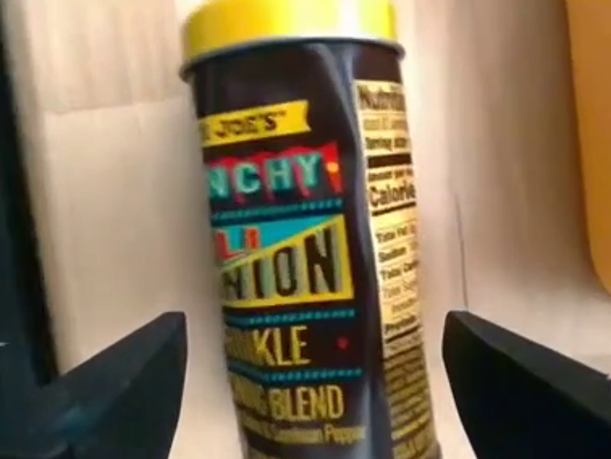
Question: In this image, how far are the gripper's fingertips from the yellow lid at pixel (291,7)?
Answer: Around 6.4 centimeters to the yellow lid at pixel (291,7).

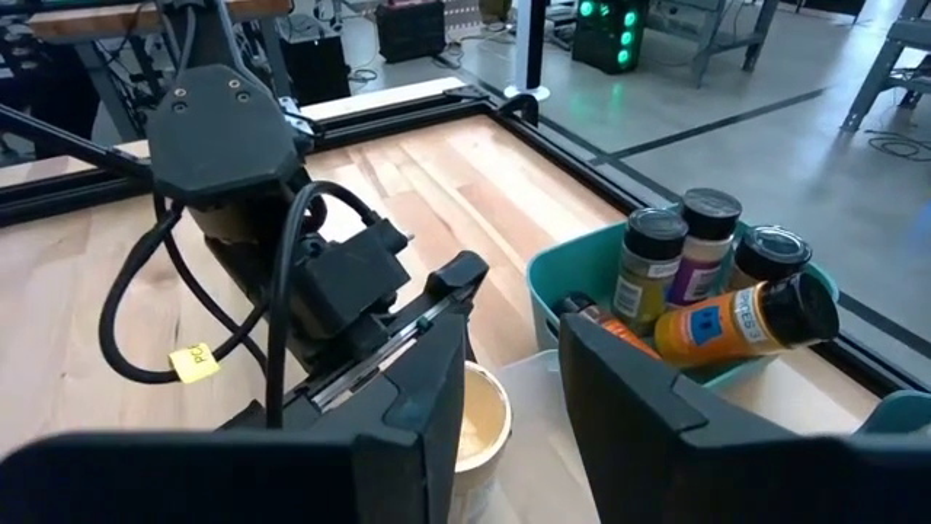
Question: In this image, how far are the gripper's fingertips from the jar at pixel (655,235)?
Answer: Around 28.7 centimeters to the jar at pixel (655,235).

